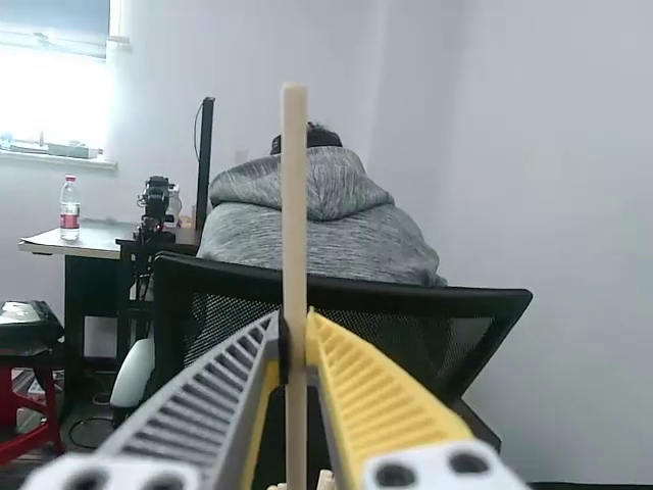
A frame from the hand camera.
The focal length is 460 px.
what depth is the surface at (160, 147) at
Roughly 214 cm.
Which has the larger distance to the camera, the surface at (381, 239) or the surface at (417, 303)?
I'd go with the surface at (381, 239).
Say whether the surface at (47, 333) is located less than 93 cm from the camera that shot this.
No
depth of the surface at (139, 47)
Estimated at 205 cm.
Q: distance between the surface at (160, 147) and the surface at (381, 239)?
Roughly 163 cm.
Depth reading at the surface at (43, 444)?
I'd estimate 150 cm.
